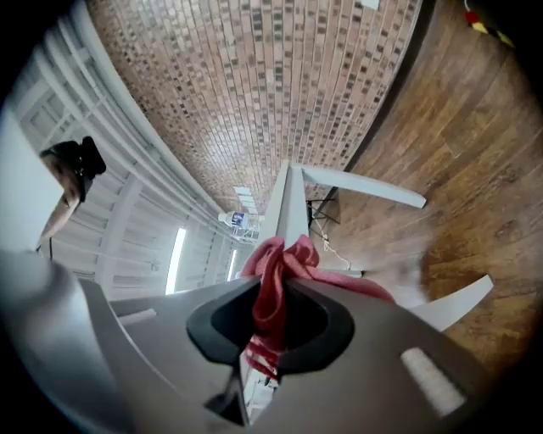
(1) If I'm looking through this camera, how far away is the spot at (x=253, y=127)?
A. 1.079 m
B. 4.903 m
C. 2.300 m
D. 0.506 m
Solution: A
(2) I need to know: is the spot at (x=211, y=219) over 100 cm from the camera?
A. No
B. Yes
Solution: B
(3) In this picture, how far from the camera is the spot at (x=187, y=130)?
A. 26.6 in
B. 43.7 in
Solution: B
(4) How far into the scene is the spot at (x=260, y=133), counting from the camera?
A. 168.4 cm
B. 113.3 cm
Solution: B
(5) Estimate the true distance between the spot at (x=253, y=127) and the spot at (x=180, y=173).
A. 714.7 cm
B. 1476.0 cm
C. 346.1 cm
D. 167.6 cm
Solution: D
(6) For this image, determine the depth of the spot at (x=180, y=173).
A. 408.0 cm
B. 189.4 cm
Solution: B
